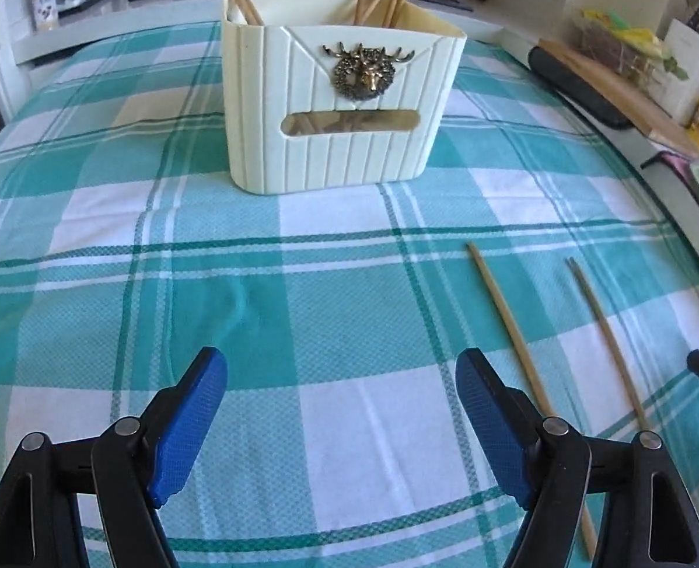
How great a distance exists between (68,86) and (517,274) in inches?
22.84

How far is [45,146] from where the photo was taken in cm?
25.1

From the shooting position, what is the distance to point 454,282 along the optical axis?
22.5cm

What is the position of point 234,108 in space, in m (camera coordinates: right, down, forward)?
(-0.070, -0.106, 0.193)

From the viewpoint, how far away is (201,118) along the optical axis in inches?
11.68

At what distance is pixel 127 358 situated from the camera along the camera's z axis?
0.164 meters

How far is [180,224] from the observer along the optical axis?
0.715ft

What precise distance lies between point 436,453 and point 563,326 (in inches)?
5.10

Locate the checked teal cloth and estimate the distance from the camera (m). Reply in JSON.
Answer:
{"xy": [226, 292], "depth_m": 0.198}

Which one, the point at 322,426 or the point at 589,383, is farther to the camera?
the point at 589,383

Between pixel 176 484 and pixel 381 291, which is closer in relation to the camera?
pixel 176 484

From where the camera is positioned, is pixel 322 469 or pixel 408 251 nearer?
pixel 322 469

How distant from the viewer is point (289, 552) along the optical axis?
0.126 meters

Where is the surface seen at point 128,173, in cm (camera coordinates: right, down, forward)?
(-17.9, -8.7, 24.2)

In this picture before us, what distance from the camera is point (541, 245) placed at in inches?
10.22

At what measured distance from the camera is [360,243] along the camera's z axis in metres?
0.233

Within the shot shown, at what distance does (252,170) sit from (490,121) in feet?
0.980

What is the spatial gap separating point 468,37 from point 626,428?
28.27 inches

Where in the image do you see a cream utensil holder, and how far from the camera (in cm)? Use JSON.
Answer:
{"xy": [342, 105], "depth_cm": 20.2}
